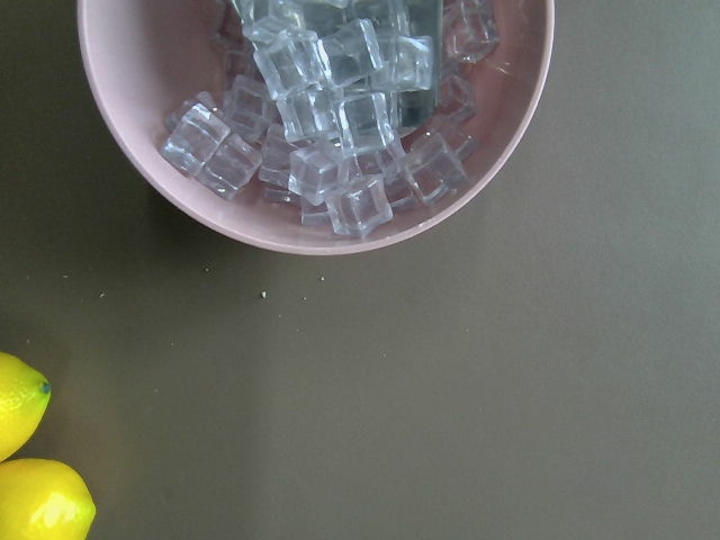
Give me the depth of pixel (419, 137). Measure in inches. 9.8 inches
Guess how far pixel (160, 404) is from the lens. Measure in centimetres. 32.7 centimetres
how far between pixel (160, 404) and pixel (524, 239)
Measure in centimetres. 25.2 centimetres
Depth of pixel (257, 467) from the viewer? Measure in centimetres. 33.2 centimetres
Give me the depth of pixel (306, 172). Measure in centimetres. 24.7 centimetres
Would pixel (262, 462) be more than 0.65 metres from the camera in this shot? nope
